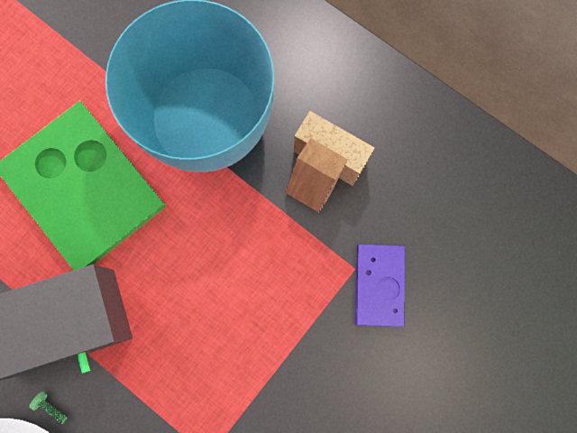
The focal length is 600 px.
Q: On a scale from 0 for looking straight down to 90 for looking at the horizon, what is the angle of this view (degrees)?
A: 9
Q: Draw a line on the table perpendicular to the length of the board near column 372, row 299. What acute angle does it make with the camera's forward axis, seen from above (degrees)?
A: 88
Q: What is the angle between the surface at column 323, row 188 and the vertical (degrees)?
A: 18
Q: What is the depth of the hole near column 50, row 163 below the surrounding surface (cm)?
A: 1
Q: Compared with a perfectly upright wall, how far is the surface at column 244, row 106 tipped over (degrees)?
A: 90
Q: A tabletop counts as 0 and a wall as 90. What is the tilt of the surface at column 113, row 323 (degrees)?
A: 89
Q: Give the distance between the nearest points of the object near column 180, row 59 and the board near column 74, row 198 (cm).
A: 3
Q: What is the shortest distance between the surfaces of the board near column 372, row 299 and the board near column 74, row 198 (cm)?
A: 21
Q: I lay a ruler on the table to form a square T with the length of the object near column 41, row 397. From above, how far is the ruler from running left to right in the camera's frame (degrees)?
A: 57
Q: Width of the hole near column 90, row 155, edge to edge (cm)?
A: 4
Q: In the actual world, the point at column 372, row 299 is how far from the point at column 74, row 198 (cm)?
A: 34
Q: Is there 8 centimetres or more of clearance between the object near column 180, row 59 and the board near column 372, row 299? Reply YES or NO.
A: YES
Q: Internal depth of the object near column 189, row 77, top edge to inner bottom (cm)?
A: 11
